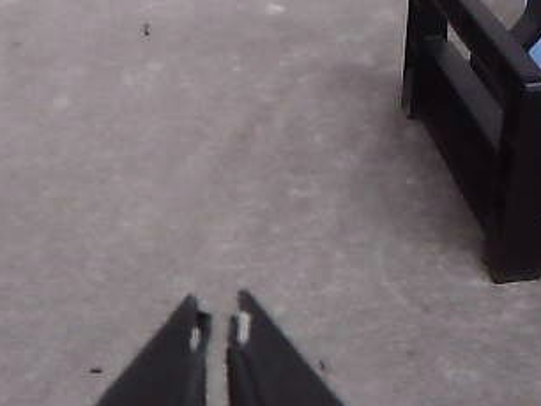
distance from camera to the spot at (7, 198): 13 inches
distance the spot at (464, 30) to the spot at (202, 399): 9 inches
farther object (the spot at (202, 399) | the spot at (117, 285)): the spot at (117, 285)
